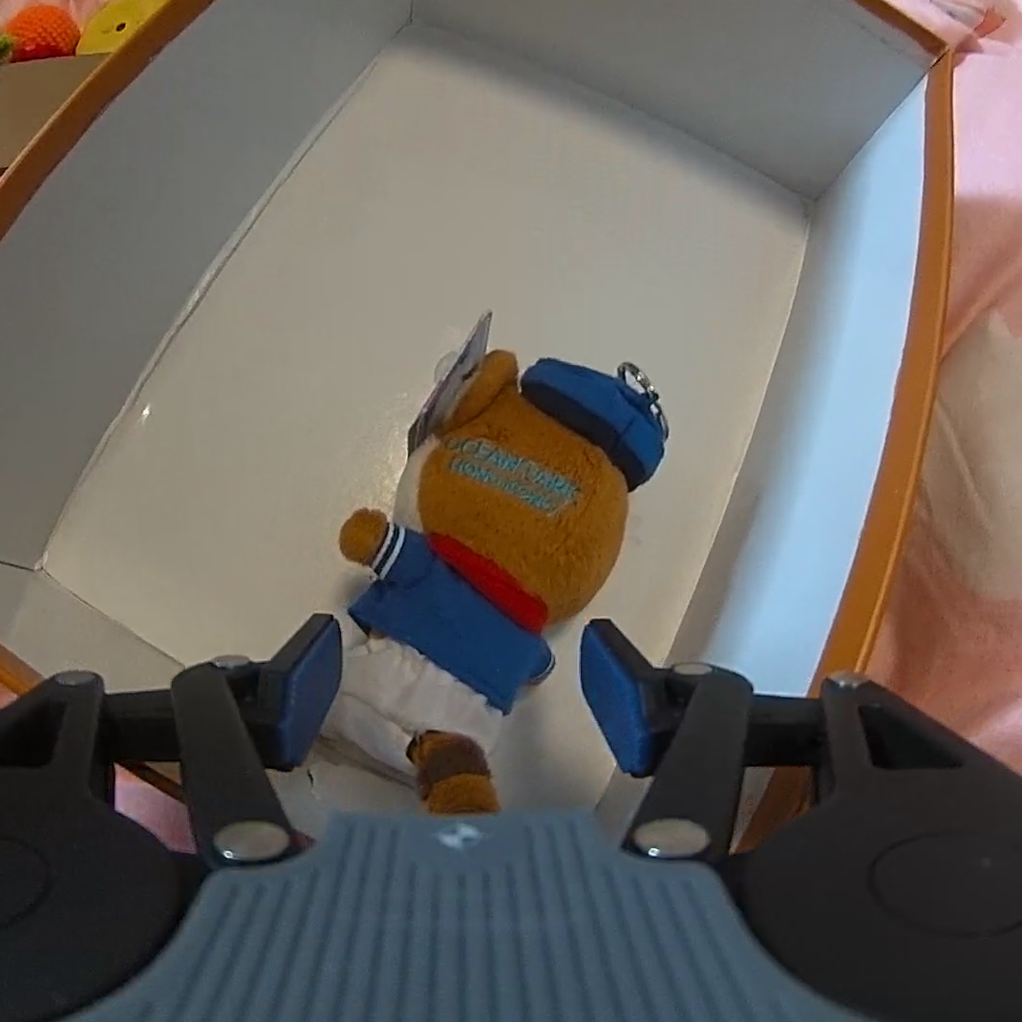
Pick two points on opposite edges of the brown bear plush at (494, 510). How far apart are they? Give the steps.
True size ~ 11.5 cm
Edges: (375, 759), (566, 363)
Size in pixels = sqrt((566 - 375)**2 + (759 - 363)**2) = 440 px
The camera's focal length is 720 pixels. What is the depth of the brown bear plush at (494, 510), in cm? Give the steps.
Distance = focal length * true size / size in pixels = 720 * 11.5 / 440 = 18.8 cm
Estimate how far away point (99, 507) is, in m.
0.23
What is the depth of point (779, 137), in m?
0.27
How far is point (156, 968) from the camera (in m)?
0.04
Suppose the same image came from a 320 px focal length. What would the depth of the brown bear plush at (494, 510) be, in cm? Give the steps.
Distance = focal length * true size / size in pixels = 320 * 11.5 / 440 = 8.4 cm
